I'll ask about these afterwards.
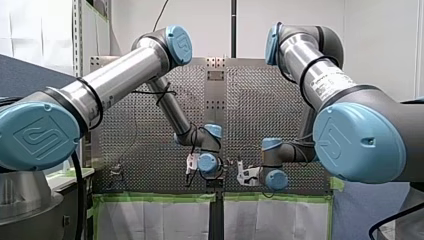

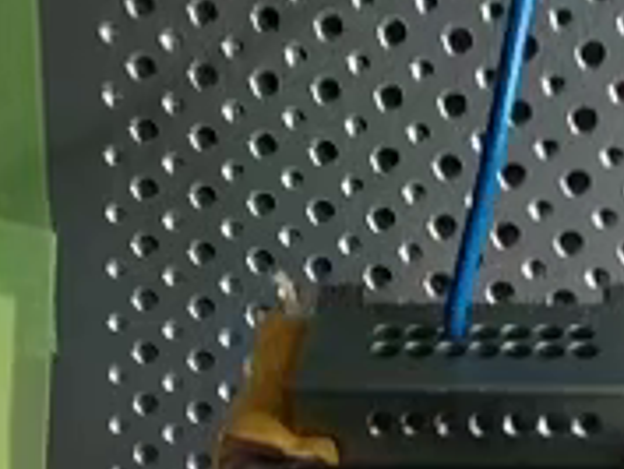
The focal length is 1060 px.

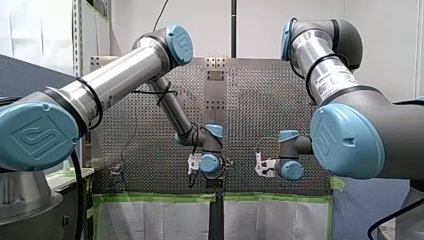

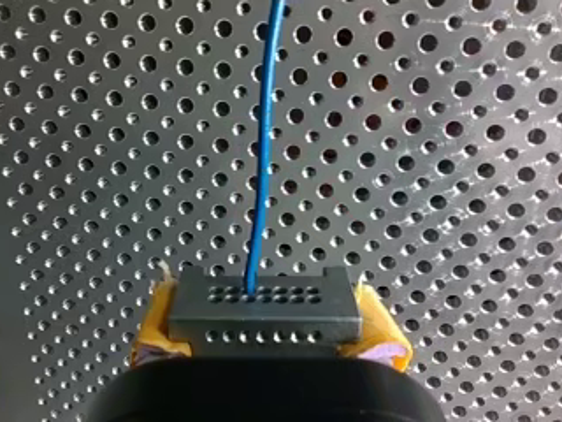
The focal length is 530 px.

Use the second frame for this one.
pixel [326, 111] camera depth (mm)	333
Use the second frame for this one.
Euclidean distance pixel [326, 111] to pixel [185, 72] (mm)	47
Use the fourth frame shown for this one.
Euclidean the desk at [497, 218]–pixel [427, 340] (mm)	89
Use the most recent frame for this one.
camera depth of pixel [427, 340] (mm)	331
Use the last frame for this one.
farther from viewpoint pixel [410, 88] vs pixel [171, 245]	pixel [171, 245]
